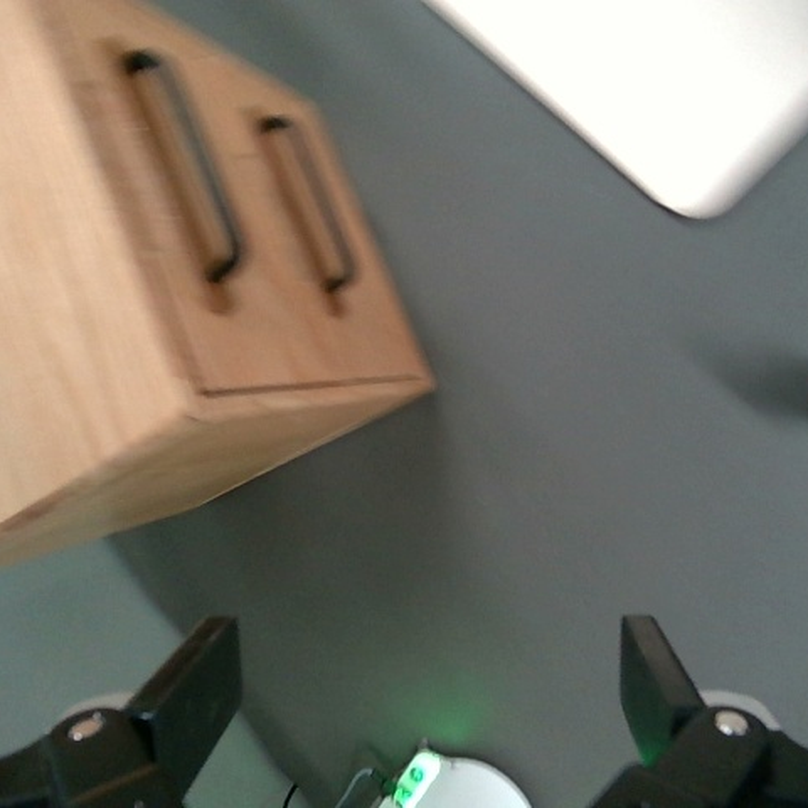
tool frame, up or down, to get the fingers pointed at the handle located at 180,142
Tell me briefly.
It's up.
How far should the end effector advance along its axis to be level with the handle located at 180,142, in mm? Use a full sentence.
Along where the gripper points, the separation between its tips and the handle located at 180,142 is 294 millimeters.
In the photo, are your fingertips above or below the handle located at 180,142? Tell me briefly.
The fingertips appear below the handle located at 180,142 in the photo.
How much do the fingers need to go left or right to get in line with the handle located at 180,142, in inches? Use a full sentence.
I need to move sideways to line up with the handle located at 180,142, and the move is 7.0 inches left.
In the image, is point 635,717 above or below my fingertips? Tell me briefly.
Point 635,717 appears below the fingertips in the image.
